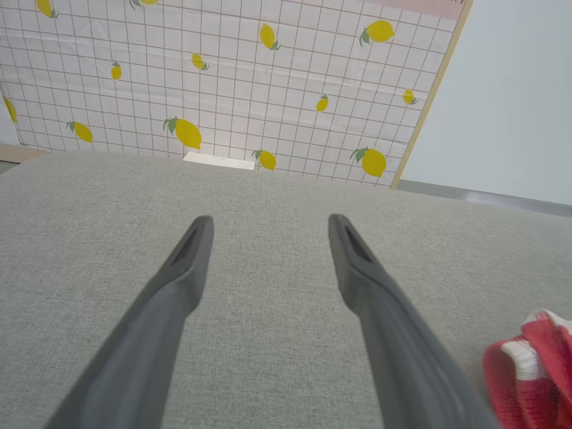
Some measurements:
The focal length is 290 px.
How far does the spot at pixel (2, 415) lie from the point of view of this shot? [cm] around 13.2 centimetres
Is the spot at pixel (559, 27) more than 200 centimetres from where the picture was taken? no
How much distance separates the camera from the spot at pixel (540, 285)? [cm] around 29.6 centimetres
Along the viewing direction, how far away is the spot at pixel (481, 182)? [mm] around 1164 millimetres
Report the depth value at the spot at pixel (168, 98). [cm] around 79.4 centimetres
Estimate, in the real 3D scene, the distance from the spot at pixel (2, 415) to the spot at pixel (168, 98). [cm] around 81.9 centimetres
